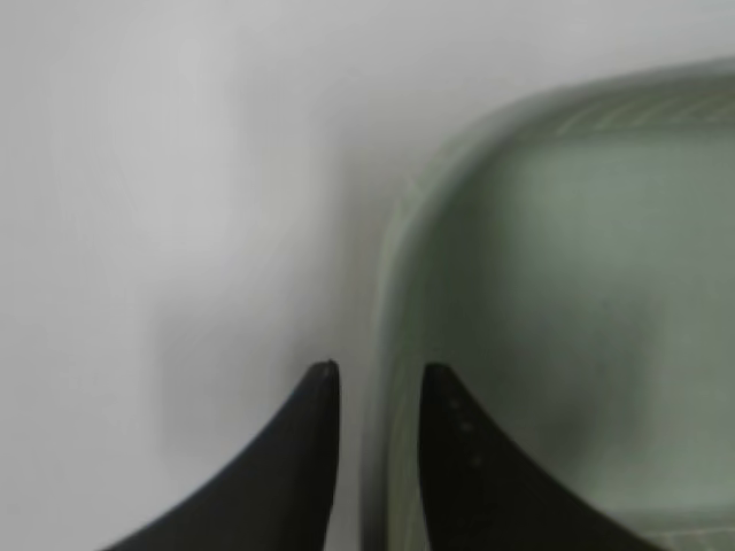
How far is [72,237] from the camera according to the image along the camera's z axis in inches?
6.41

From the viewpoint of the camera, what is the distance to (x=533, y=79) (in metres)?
0.15

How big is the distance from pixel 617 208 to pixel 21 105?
16.5cm

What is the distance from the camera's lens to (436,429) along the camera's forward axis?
0.318ft

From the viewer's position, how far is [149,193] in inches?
6.32

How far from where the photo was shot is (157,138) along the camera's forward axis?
0.16 metres

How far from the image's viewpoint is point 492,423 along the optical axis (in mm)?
93

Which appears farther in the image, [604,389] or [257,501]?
[604,389]

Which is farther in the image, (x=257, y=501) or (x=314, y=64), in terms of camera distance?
(x=314, y=64)

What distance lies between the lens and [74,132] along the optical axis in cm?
15.7

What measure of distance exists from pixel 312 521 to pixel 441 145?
10.7cm

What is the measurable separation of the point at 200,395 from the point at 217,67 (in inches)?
3.80

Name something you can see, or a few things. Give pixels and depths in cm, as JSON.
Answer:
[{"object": "basket wall", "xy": [395, 343], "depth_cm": 16.1}]

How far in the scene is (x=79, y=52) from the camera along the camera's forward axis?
0.15m

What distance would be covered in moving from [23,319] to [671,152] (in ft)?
0.62

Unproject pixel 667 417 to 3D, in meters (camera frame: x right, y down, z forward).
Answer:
(0.086, 0.046, 0.165)

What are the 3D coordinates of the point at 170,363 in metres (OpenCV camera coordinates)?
(-0.061, 0.031, 0.171)
